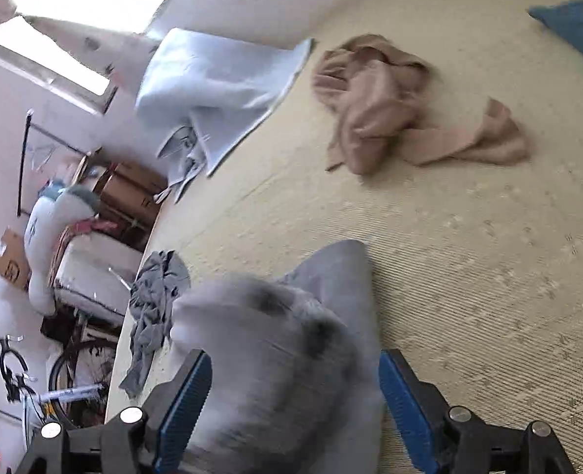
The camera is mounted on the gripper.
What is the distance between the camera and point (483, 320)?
7.7 inches
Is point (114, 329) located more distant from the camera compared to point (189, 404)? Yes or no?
Yes
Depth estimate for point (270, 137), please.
27.4 inches
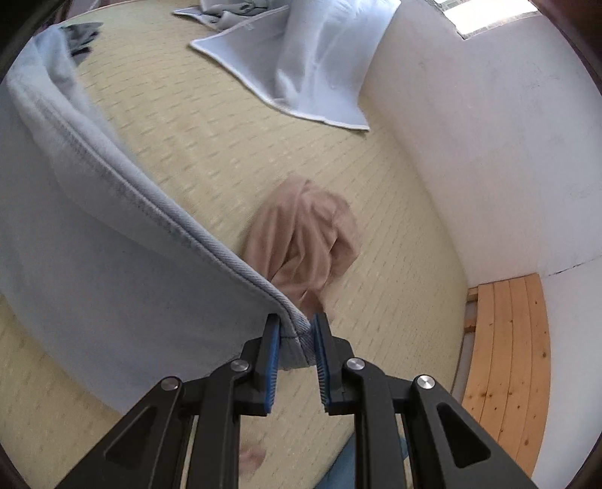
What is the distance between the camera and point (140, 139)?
10.4 inches
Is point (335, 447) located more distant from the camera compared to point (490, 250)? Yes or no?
No
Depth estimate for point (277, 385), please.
12.4 inches
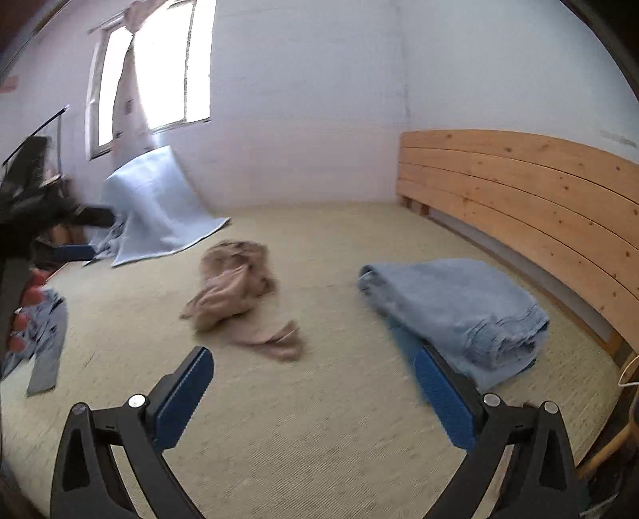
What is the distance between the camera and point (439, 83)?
33.4 inches
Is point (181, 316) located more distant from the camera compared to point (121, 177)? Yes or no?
No
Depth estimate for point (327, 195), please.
54.3 inches
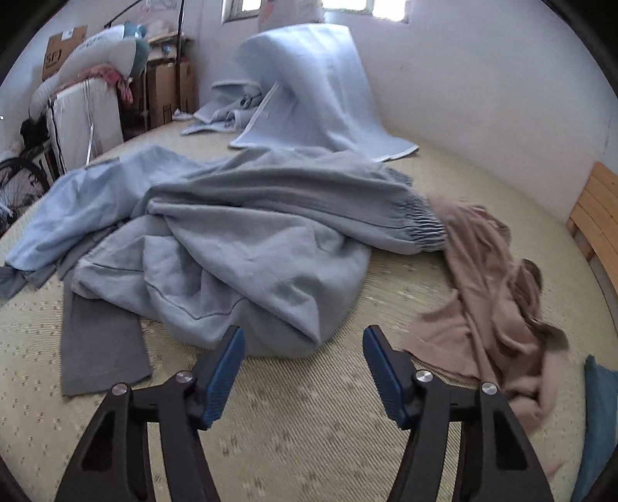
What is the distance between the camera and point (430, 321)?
8.8 inches
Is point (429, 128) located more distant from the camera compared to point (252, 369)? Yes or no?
Yes
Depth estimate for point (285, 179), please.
10.1 inches
